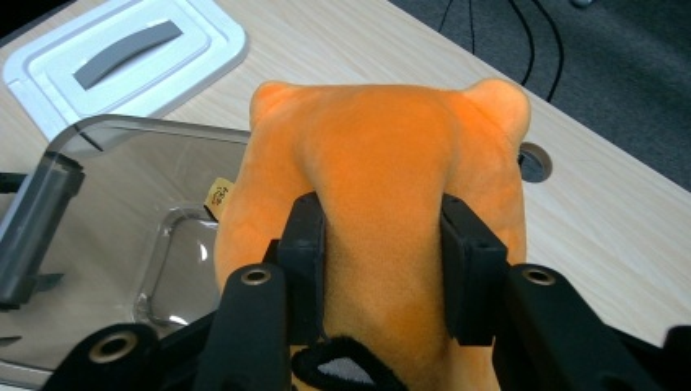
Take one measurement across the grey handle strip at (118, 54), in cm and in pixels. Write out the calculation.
Real span ≈ 12.5 cm
Edge pixels: (76, 80), (173, 23)
Span in pixels = √((173 - 76)² + (80 - 23)²) = 113 px
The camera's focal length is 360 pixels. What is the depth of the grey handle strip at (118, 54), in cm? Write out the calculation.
Distance = focal length × real span / span in pixels = 360 × 12.5 / 113 = 39.8 cm
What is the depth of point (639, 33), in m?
1.328
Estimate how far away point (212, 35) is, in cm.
42.2
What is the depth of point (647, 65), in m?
1.273
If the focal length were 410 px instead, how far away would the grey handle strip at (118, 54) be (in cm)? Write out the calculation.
Distance = focal length × real span / span in pixels = 410 × 12.5 / 113 = 45.4 cm
